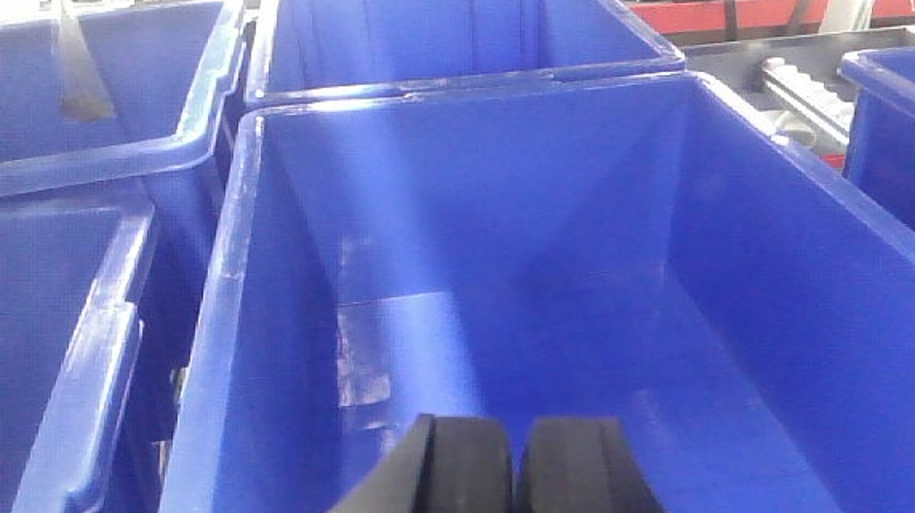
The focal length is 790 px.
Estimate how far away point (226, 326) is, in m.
0.350
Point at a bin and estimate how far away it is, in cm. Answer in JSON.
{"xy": [477, 18], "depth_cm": 103.2}
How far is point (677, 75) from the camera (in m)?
0.606
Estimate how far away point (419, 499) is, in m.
0.098
